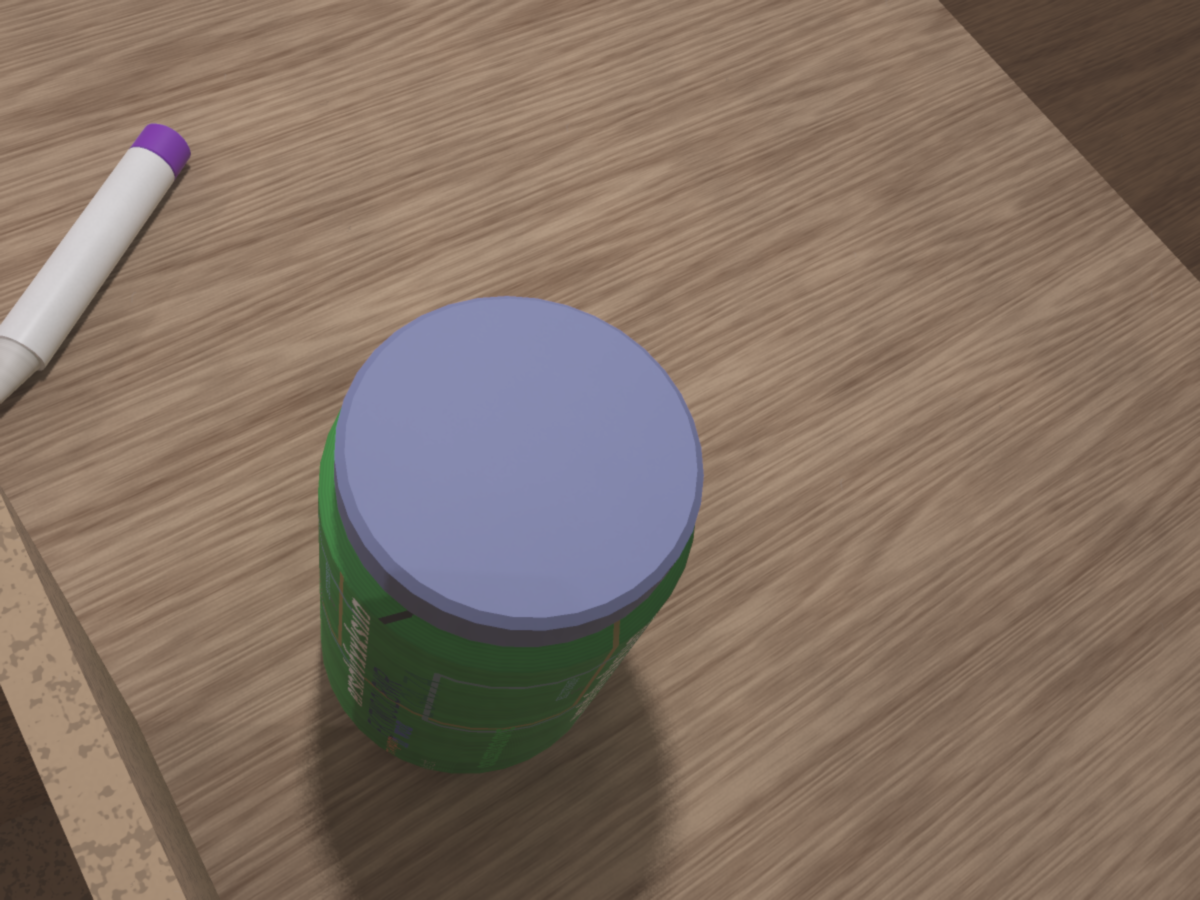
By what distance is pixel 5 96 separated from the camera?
41.4 cm

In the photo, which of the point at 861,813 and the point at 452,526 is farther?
the point at 861,813

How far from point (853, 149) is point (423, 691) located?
0.32 meters

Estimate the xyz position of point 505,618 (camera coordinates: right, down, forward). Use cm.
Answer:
(-1.8, 3.3, 23.1)

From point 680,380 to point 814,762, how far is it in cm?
13.7

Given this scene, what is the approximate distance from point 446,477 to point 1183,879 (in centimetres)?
28.3

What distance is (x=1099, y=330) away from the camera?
0.47 m

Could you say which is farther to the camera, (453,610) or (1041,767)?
(1041,767)

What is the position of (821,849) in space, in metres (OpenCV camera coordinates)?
(0.066, 0.119, 0.354)

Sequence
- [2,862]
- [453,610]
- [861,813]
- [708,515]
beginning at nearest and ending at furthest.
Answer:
1. [453,610]
2. [2,862]
3. [861,813]
4. [708,515]

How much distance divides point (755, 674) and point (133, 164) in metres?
0.26

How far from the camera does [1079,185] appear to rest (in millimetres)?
503

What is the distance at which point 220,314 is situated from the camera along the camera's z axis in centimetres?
39.3

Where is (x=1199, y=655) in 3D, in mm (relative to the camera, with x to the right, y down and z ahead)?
(208, 71, 411)

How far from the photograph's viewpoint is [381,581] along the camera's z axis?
0.24 metres

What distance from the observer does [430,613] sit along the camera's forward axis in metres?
0.24

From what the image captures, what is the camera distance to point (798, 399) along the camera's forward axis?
16.72 inches

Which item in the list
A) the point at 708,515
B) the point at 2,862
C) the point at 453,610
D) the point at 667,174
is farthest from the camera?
the point at 667,174

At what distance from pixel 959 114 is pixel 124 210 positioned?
339mm

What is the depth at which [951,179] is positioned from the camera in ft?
1.61

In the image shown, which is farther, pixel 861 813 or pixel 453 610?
pixel 861 813

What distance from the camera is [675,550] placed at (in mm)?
246
